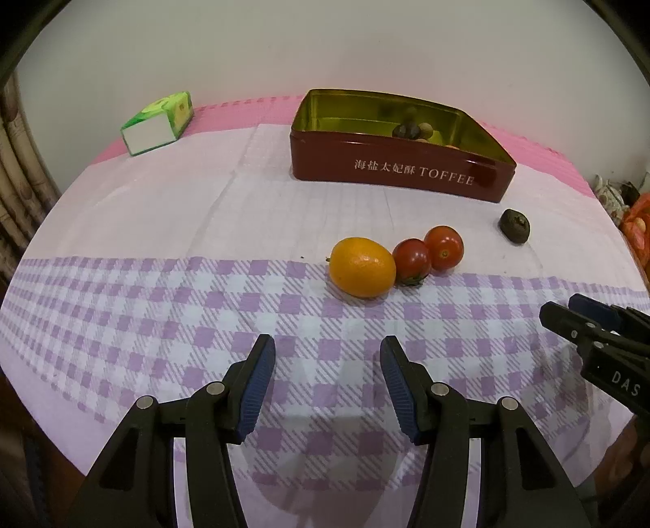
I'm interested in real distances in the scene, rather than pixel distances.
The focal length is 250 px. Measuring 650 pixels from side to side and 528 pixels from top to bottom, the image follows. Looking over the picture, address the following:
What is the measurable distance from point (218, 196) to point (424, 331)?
20.7 centimetres

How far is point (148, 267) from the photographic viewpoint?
6.47 inches

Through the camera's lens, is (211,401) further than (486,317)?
No

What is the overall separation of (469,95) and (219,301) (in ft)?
1.84

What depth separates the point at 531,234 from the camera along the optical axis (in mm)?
196

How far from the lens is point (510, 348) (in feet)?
0.43

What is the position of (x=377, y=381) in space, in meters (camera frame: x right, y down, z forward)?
(0.027, 0.057, 0.123)

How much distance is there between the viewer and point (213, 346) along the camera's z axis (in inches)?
5.21

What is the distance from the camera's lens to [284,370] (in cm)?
12.6

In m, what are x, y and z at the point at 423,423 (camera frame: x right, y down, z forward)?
(0.030, 0.046, 0.063)

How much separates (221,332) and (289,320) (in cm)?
4.2

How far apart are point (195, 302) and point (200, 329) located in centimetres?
2.1

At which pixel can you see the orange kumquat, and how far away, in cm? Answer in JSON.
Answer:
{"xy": [362, 266], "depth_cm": 13.5}

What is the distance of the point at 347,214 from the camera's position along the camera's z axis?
197mm

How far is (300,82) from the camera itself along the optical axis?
0.37 metres

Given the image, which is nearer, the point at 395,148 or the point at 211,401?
the point at 211,401

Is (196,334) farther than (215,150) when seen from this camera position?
No

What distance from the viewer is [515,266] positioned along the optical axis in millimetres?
171
